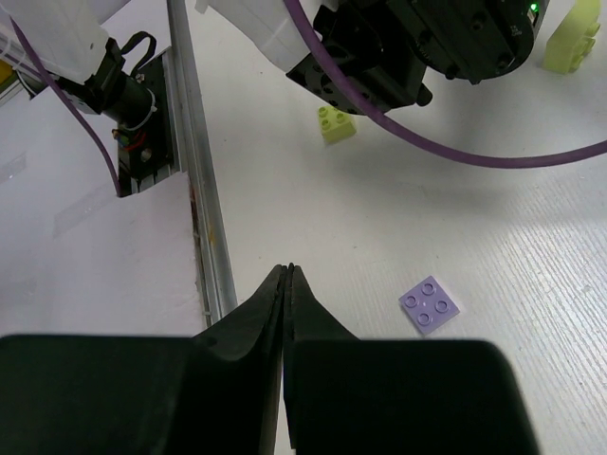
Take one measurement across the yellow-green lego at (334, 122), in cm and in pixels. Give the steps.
Real size ~ 3.1 cm
Edge pixels: (320, 126), (351, 118)
Apparent size = sqrt((351 - 320)**2 + (126 - 118)**2) = 32 px
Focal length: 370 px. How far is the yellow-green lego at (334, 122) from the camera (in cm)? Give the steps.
Depth = focal length * real size / apparent size = 370 * 3.1 / 32 = 35.8 cm
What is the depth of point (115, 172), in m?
0.534
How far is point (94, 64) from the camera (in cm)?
40.4
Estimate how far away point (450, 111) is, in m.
0.335
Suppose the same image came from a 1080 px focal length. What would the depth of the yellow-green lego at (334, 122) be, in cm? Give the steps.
Depth = focal length * real size / apparent size = 1080 * 3.1 / 32 = 104.6 cm
